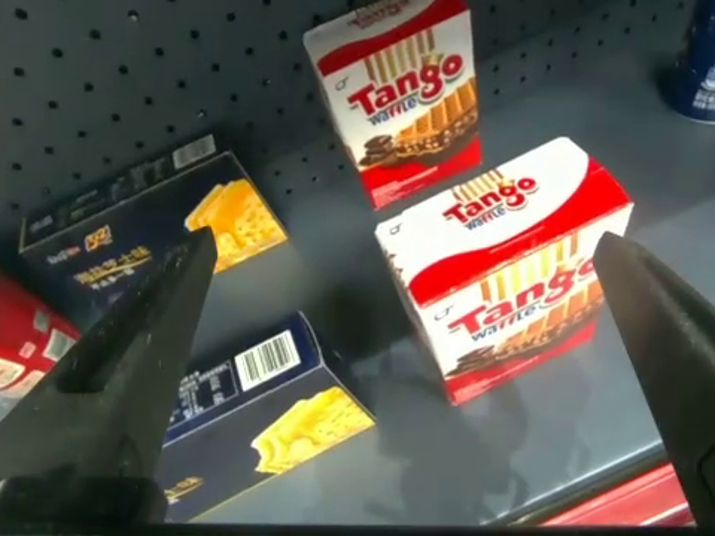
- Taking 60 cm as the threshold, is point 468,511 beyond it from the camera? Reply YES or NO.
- NO
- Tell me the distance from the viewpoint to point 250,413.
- Estimated at 23 cm.
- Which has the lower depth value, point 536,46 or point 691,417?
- Going with point 691,417.
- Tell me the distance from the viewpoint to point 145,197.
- Its depth is about 34 cm.
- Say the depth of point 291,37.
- It's about 33 cm away.
